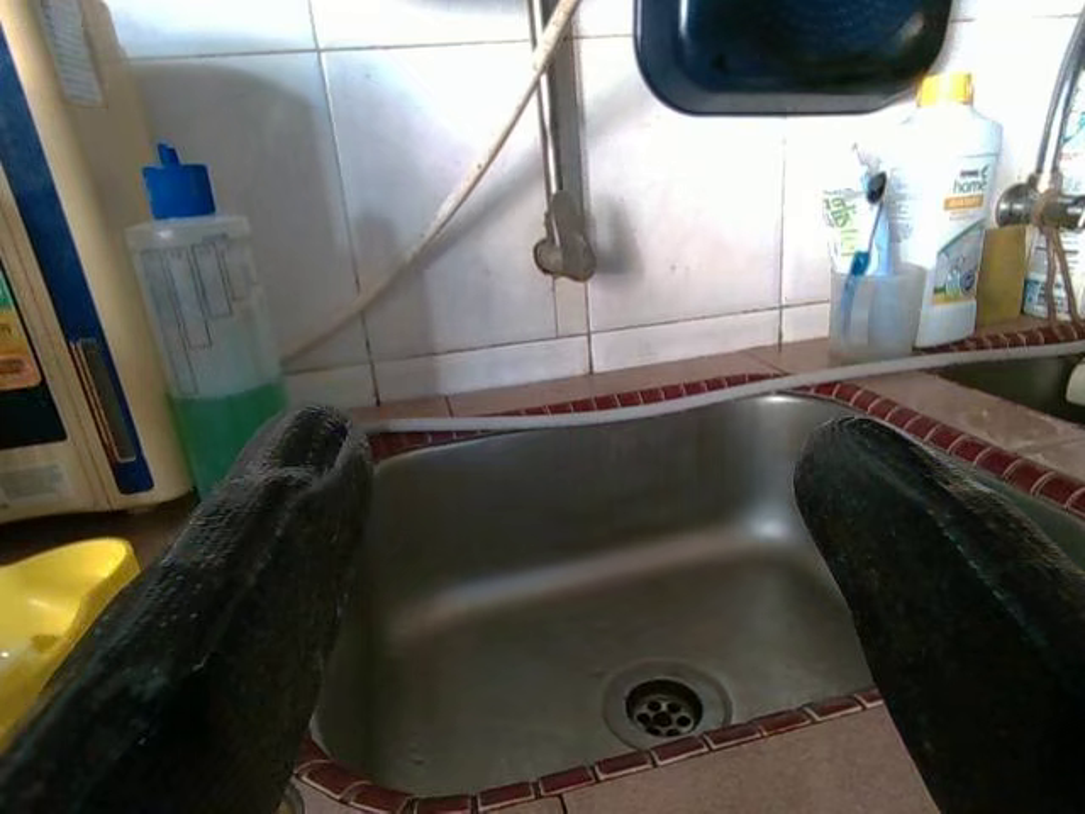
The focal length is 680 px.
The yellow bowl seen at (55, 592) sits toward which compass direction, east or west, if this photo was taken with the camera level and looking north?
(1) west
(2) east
1
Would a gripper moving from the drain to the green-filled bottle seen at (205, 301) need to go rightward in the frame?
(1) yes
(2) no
2
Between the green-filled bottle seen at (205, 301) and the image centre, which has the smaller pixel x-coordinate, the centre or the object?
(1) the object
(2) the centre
1
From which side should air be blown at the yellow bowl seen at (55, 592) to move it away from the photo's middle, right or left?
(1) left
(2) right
2
